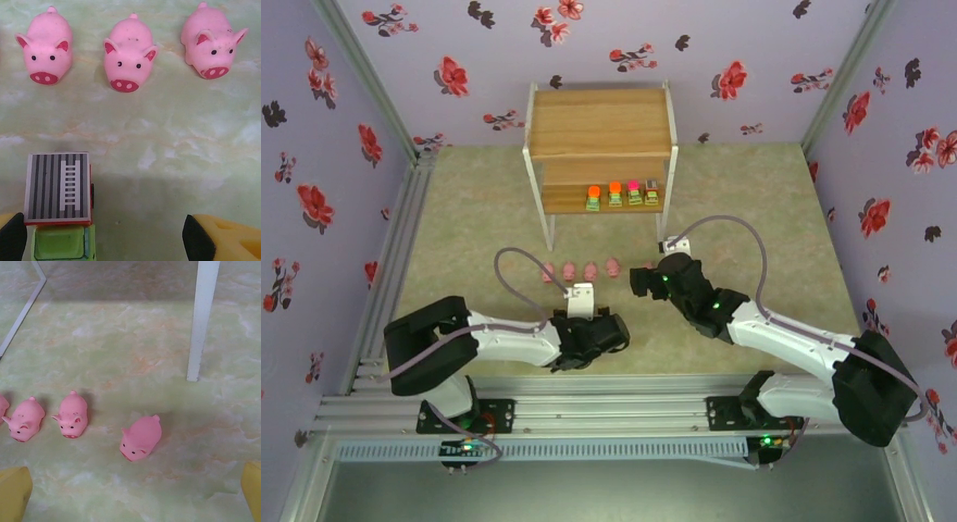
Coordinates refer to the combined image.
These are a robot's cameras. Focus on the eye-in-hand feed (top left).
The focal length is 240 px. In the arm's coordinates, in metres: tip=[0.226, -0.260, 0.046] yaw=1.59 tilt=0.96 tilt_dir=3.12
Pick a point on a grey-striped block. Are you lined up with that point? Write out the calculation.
Grey-striped block: pixel (59, 189)
Where the gripper would land if lowered straight down: (102, 220)
Error right in the image: about -0.019 m
Error up in the image: about 0.007 m
Image right, in the arm's axes = (cos(yaw), sin(yaw)) = (cos(1.59), sin(1.59)) = (-0.019, 1.000)
Image up, in the arm's axes = (-sin(yaw), cos(yaw)) = (-1.000, -0.019)
Move = error right * image right + error up * image up = -0.019 * (-0.019, 1.000) + 0.007 * (-1.000, -0.019) = (-0.007, -0.019) m
Goal = tip + move = (0.226, -0.260) + (-0.007, -0.019) = (0.219, -0.279) m
Length of the move = sqrt((-0.007)^2 + (-0.019)^2) = 0.02025 m
Lined up (within 0.02 m)? 0.02025 >= 0.02, so no
